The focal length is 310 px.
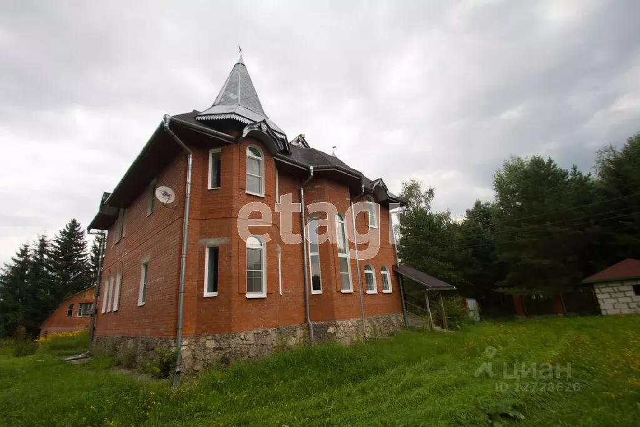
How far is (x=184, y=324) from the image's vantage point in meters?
7.98

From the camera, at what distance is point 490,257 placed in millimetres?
26453

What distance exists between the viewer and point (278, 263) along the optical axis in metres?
10.2

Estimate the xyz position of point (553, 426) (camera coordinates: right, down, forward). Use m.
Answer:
(3.04, 2.76, 4.09)

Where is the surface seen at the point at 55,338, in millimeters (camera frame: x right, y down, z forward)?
(-19235, 9093, 22938)

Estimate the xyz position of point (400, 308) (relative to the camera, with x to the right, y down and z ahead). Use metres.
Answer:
(3.85, 4.56, 15.15)

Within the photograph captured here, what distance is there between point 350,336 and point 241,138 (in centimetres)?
778

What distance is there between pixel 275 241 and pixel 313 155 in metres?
5.00

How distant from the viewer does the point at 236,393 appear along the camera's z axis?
6484 millimetres

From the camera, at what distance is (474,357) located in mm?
8547

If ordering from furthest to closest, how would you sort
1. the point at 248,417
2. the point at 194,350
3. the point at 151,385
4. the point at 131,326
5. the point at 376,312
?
the point at 376,312 > the point at 131,326 > the point at 194,350 > the point at 151,385 > the point at 248,417

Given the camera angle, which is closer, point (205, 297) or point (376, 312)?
point (205, 297)

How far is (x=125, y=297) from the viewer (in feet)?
41.0

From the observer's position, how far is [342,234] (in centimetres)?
1287

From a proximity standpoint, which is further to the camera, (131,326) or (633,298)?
(633,298)

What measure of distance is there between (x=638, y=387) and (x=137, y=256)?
13.9 m

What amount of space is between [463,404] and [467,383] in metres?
1.49

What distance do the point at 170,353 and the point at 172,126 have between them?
236 inches

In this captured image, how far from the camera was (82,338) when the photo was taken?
21359 mm

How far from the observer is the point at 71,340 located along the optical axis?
20.5m

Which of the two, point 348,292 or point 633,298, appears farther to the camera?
point 633,298

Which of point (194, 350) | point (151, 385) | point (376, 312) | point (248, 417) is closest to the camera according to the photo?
point (248, 417)

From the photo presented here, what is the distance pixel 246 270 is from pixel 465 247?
23413mm
